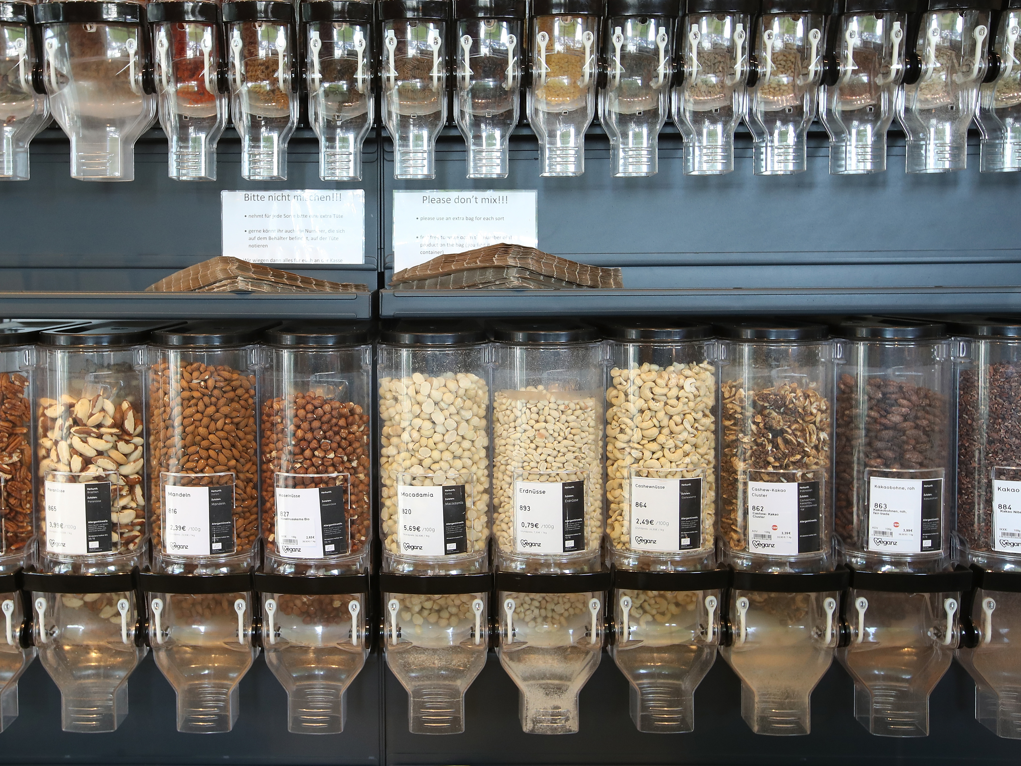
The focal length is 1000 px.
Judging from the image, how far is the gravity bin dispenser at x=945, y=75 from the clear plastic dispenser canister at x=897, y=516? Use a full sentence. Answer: The real-world distance between the gravity bin dispenser at x=945, y=75 and the clear plastic dispenser canister at x=897, y=516 is approximately 0.62 metres.
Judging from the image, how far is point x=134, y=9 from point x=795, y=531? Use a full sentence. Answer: The real-world distance between point x=134, y=9 and point x=795, y=531 is approximately 1.15 metres.
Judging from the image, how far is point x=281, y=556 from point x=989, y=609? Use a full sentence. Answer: The real-world distance between point x=281, y=556 and point x=989, y=609 is approximately 0.97 metres.
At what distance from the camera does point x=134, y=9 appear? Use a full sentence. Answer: Seen from the camera, point x=134, y=9 lies at a depth of 1.39 metres.
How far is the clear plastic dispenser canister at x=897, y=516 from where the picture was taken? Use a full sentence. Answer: The distance from the camera to the clear plastic dispenser canister at x=897, y=516 comes out to 1.34 metres.
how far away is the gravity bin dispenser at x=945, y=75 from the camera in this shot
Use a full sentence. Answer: In this image, the depth of the gravity bin dispenser at x=945, y=75 is roughly 1.41 metres.
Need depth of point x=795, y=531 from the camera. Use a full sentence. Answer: The z-distance from the camera to point x=795, y=531 is 1.34 metres.
